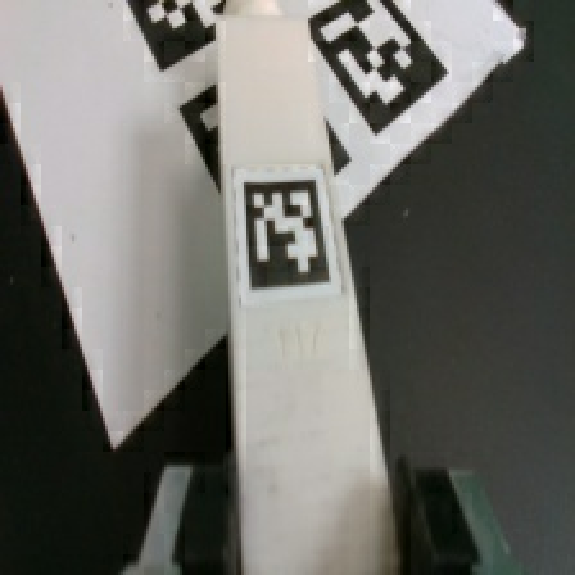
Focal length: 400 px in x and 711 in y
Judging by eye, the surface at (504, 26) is 0.204 meters from the camera.
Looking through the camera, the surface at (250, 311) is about 0.092 meters away.
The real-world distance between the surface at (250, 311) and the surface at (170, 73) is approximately 0.097 meters.
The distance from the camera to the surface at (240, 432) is 0.083 meters.
